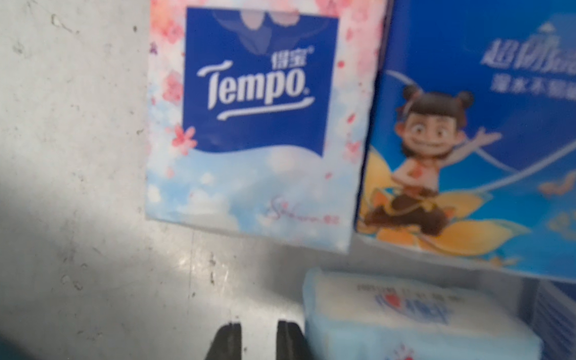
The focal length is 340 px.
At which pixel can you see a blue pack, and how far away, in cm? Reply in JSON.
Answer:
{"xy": [524, 53], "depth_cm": 6.7}

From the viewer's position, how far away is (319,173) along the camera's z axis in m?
0.077

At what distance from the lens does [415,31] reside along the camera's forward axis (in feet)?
0.225

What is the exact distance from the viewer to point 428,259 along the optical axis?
81 mm

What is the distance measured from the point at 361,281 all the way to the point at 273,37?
0.069 meters

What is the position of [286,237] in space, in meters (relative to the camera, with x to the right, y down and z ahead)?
(-0.001, 0.012, 0.082)

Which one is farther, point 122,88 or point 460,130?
point 122,88

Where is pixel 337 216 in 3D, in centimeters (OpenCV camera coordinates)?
(1.1, 0.7, 8.0)

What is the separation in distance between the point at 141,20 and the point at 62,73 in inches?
1.24

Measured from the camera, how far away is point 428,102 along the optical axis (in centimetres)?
7.1

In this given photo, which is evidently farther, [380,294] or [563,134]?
[380,294]

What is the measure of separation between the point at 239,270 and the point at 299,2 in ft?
0.259

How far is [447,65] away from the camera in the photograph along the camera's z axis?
69 millimetres

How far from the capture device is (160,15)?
0.072 meters

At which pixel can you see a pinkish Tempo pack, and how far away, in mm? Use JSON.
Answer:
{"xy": [259, 53], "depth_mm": 71}

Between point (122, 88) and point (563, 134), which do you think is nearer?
point (563, 134)

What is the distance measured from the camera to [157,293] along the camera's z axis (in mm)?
119

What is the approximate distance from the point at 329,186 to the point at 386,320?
33mm

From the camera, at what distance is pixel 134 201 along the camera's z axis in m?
0.111
